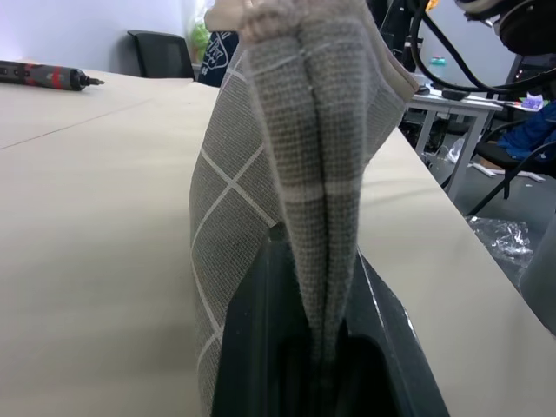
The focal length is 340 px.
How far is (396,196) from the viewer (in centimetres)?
32.8

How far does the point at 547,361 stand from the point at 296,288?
17.4 centimetres

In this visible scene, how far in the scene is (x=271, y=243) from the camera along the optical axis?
7.4 cm

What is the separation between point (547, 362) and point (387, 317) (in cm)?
16.1

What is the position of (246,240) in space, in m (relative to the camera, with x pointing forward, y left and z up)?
(0.107, 0.010, -0.009)

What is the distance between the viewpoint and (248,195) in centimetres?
11.2

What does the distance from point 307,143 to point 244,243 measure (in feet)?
0.179

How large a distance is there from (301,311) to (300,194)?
21 millimetres

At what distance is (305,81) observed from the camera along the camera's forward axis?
2.32 inches

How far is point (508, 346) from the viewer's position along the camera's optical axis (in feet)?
0.559

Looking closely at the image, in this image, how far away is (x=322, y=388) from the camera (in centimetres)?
6.1

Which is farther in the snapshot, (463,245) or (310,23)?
(463,245)

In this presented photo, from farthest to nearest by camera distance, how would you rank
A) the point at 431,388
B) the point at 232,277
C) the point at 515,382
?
1. the point at 515,382
2. the point at 232,277
3. the point at 431,388

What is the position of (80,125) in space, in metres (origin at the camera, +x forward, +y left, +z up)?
(0.387, 0.224, 0.096)

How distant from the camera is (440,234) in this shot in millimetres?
269

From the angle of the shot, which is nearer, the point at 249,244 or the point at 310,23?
the point at 310,23

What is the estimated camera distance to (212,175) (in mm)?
130

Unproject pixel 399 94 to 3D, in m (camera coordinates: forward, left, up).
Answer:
(0.126, -0.045, 0.043)

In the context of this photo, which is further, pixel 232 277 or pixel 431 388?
pixel 232 277

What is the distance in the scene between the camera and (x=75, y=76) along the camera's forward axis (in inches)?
20.60

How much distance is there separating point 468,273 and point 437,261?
0.82 inches

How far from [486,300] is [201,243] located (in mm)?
178

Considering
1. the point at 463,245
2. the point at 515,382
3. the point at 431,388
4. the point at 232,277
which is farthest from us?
the point at 463,245
